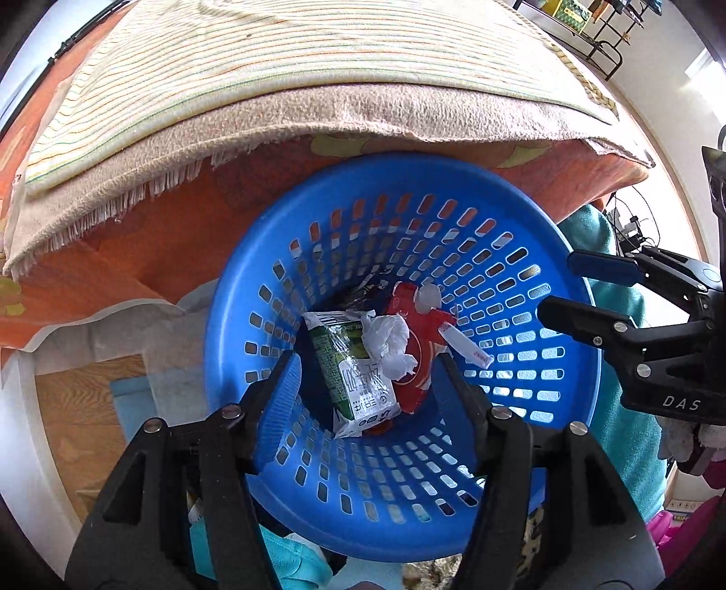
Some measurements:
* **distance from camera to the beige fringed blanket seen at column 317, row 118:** 9.0 centimeters
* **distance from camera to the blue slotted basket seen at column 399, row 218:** 21.8 centimeters
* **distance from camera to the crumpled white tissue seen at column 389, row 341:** 29.7 centimeters
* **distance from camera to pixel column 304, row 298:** 26.8 centimeters
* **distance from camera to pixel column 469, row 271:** 26.0 centimeters
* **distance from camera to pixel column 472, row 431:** 7.1 centimeters
